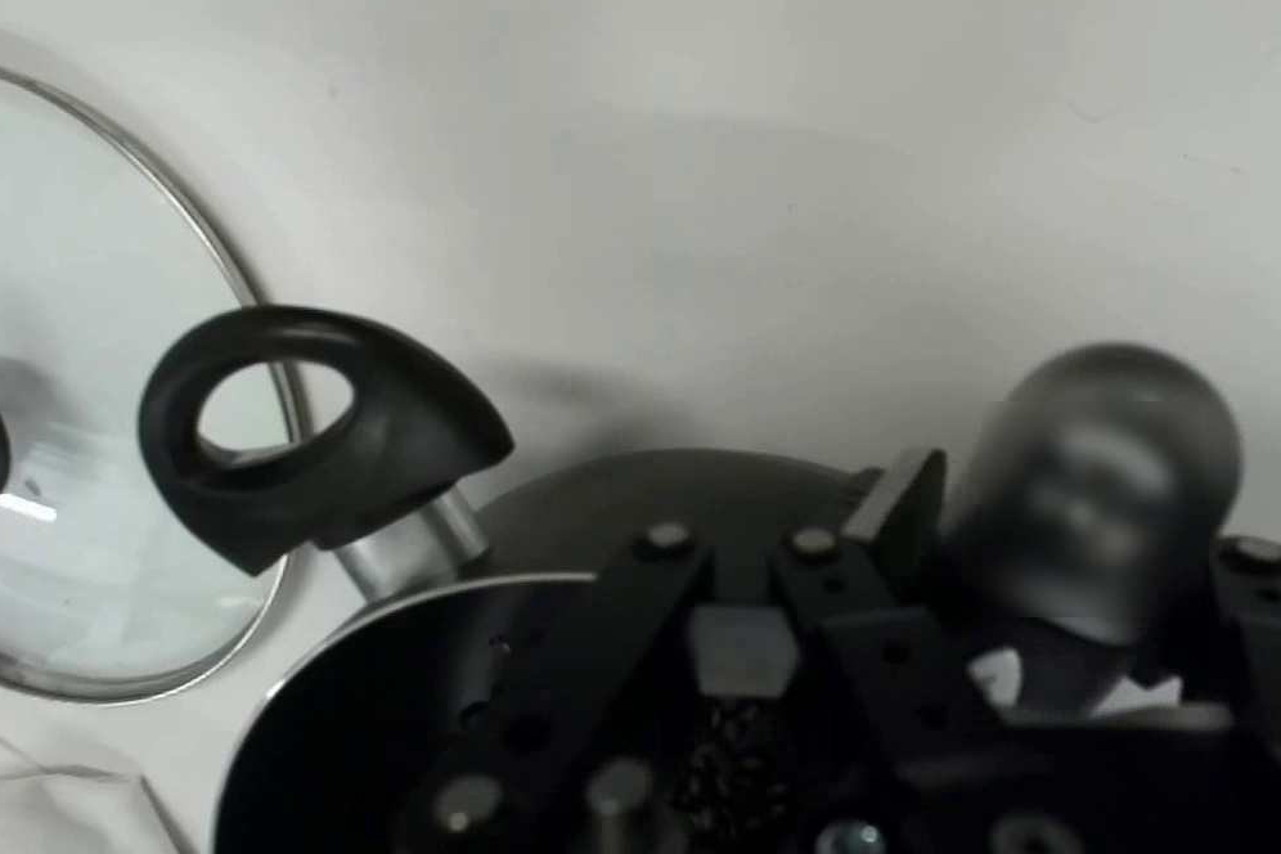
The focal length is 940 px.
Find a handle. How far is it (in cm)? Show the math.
Location: (419, 431)
Edge pixels: (159, 492), (435, 354)
Span in pixels = sqrt((435 - 159)^2 + (492 - 354)^2) = 309 px
True span: about 7.3 cm
Distance from the camera = focal length * true span / span in pixels = 940 * 7.3 / 309 = 22.2 cm
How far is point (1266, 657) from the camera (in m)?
0.10
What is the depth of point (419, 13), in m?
0.29
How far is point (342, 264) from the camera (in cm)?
32.0
